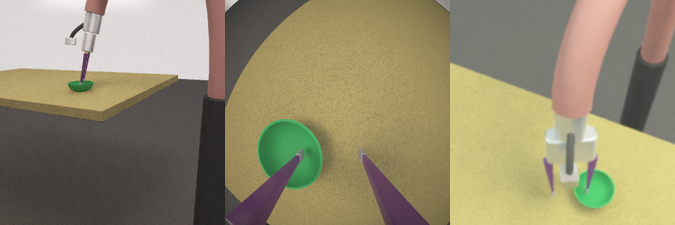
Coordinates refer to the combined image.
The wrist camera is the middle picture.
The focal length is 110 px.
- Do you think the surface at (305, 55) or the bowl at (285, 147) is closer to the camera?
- The bowl at (285, 147)
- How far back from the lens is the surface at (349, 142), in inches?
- 5.8 inches
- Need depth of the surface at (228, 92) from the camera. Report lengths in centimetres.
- 80.5 centimetres
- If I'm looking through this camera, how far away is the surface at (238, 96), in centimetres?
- 15.7 centimetres
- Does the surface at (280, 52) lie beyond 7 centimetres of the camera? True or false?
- True
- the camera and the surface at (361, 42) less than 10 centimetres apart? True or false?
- False
